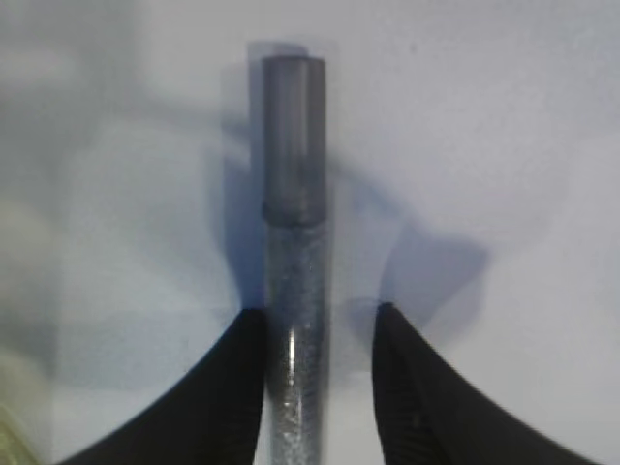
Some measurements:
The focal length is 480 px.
| distance camera to pixel (93, 23) | 9.2 centimetres |
| distance camera to pixel (428, 244) | 11.0 centimetres |
| distance camera to pixel (434, 439) | 6.7 centimetres |
| distance camera to pixel (167, 36) | 9.3 centimetres |
| distance camera to pixel (200, 413) | 7.4 centimetres |
